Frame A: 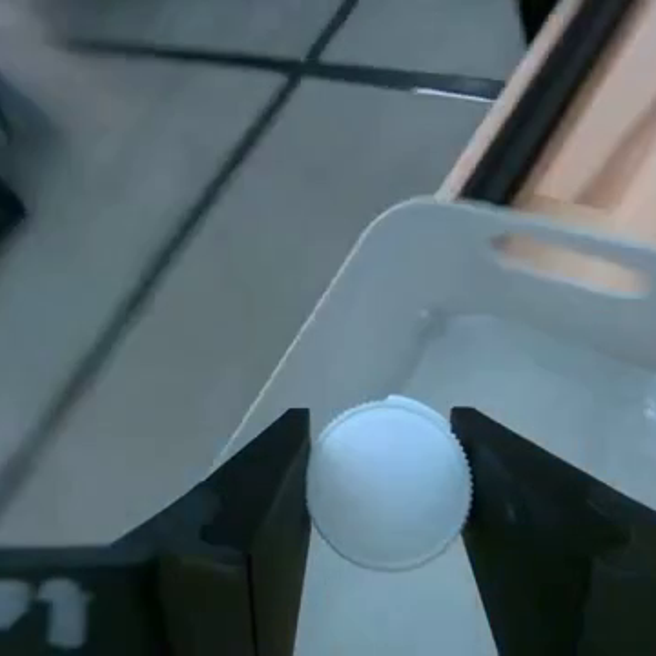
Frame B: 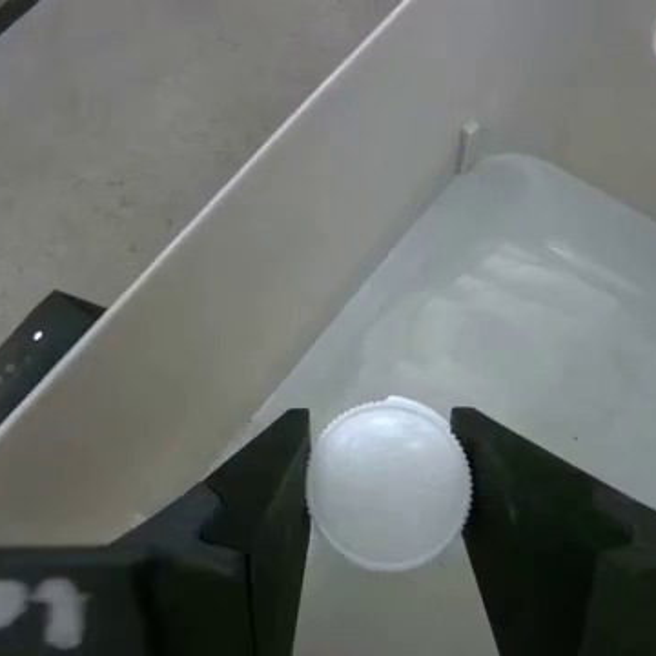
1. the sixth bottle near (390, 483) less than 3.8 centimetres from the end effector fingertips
Yes
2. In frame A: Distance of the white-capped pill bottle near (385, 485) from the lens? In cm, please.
8.8
